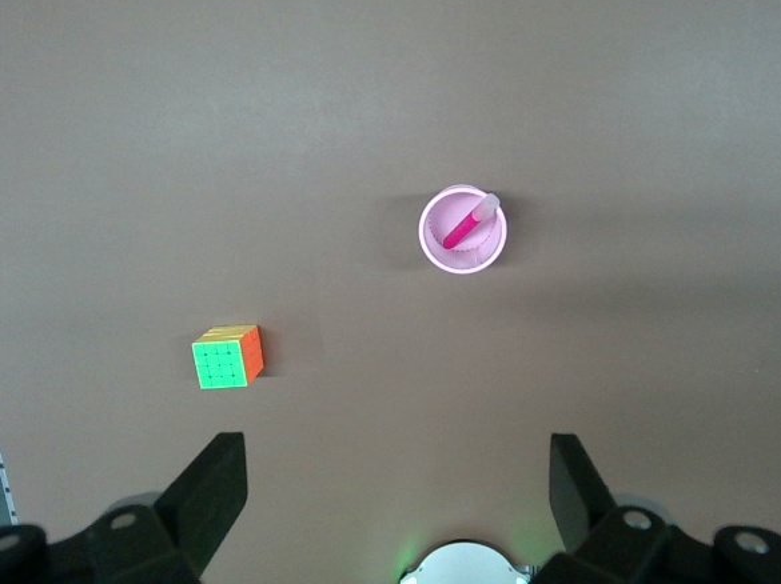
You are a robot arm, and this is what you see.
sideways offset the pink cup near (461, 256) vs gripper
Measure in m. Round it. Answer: Right: 0.04 m
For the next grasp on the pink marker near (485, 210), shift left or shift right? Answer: Right
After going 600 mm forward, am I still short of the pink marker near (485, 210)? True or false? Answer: False
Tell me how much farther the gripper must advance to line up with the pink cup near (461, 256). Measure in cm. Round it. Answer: Approximately 45 cm
